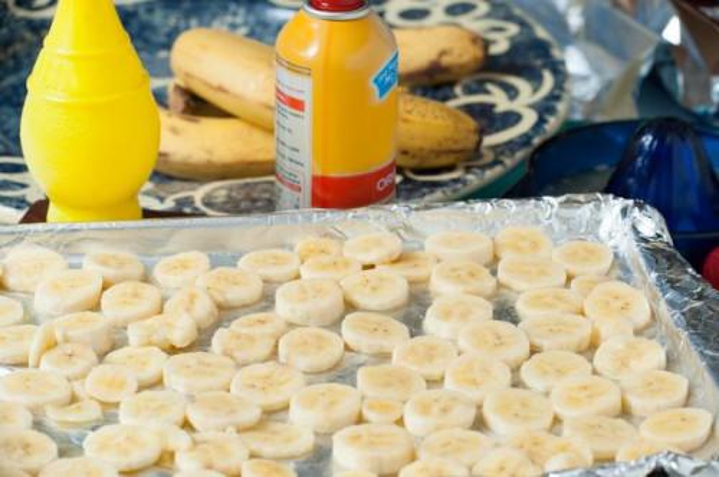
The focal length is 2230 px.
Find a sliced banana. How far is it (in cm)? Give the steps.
Position in the image: (495, 342)
Edges: (459, 334), (528, 349)
Apparent size = sqrt((528 - 459)^2 + (349 - 334)^2) = 71 px
Real size ≈ 3.0 cm
Distance from the camera = focal length * real size / apparent size = 2230 * 3.0 / 71 = 94.2 cm
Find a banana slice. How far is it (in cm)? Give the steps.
Position in the image: (222, 411)
Edges: (187, 411), (260, 413)
Apparent size = sqrt((260 - 187)^2 + (413 - 411)^2) = 73 px
Real size ≈ 2.9 cm
Distance from the camera = focal length * real size / apparent size = 2230 * 2.9 / 73 = 88.6 cm
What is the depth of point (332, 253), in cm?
100.3
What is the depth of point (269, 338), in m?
0.942
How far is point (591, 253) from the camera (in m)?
1.002
